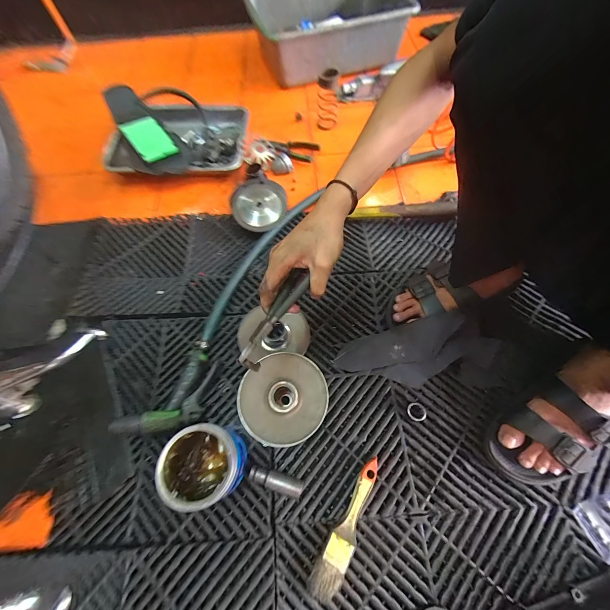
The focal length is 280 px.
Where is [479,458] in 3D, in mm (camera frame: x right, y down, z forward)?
(268, 235, 429)

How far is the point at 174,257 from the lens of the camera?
619 millimetres

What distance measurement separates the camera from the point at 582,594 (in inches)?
13.33

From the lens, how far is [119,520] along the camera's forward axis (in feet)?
1.331

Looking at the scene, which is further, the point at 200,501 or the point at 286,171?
the point at 286,171

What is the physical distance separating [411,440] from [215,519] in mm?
316

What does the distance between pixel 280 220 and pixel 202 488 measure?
19.93 inches

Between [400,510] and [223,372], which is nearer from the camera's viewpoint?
[400,510]

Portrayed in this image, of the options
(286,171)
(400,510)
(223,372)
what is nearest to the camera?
(400,510)

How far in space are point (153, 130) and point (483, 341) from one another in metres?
0.832

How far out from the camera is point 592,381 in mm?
389

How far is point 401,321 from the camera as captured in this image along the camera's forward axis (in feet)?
1.687

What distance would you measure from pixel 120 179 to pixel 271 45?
21.10 inches

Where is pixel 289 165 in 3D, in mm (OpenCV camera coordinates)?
(-39, -348, 697)

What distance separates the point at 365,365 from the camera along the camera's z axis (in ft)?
1.558

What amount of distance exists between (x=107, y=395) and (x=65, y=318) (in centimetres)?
19.6

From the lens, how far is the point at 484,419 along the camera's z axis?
1.454ft

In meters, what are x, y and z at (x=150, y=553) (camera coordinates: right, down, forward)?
(-0.213, 0.342, 0.386)

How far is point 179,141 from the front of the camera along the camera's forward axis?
2.312 ft

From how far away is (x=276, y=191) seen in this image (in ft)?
2.127

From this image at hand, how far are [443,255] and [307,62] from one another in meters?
0.690

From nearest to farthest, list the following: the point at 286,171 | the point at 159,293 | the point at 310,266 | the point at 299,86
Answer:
the point at 310,266
the point at 159,293
the point at 286,171
the point at 299,86

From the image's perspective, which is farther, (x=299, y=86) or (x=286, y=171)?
(x=299, y=86)
